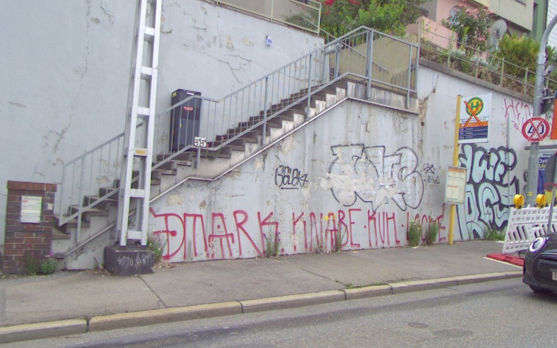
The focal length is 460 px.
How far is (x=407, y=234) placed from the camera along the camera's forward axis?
11.0 m

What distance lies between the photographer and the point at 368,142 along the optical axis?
10560 mm

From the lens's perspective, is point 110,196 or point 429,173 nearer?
point 110,196

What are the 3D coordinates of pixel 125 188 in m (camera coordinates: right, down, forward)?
(-2.31, 0.22, 6.76)

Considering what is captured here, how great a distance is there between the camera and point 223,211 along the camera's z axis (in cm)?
832

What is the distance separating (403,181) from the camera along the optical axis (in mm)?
11143

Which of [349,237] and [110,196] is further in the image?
[349,237]

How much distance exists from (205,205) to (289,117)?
2.53 metres

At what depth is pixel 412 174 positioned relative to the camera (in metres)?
11.4

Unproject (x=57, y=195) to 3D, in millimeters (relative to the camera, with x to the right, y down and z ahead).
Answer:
(-3268, 296, 6535)

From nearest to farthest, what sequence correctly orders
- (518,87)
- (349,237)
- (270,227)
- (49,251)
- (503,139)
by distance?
(49,251)
(270,227)
(349,237)
(503,139)
(518,87)

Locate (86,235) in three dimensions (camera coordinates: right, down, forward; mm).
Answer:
(-2949, 904, 6791)

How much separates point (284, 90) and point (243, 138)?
117 inches

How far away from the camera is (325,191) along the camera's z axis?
9759mm

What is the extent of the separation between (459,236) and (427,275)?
5046 mm

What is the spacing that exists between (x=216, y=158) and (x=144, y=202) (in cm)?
175

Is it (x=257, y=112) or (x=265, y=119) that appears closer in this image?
(x=265, y=119)

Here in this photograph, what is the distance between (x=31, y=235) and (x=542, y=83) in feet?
58.8

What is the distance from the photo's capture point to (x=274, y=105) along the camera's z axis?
993 centimetres

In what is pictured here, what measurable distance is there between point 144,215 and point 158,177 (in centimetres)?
70

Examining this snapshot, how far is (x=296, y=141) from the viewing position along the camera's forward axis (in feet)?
30.9

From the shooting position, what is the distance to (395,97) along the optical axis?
11216 mm

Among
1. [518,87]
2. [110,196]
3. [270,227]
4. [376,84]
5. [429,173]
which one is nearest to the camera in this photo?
[110,196]
